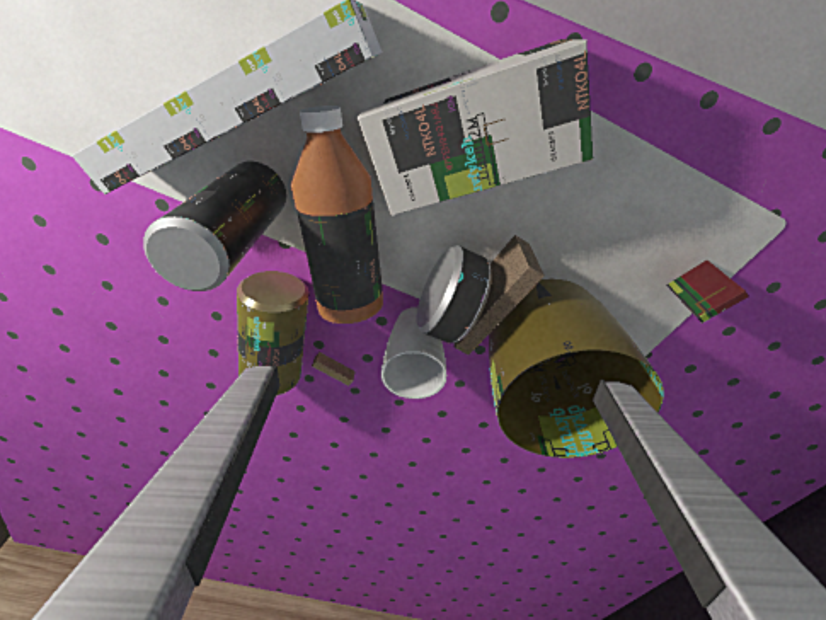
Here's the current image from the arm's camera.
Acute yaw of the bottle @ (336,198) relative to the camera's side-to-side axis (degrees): 87
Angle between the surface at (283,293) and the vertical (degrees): 0
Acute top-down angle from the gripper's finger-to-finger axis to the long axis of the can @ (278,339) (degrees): 80
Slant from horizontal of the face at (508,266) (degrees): 90
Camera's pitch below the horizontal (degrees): 54
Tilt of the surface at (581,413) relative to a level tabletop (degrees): 87
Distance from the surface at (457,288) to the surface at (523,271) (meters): 0.057
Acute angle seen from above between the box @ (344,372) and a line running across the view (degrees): 37
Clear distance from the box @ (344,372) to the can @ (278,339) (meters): 0.012
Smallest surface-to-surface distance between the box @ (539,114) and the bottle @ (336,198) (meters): 0.011
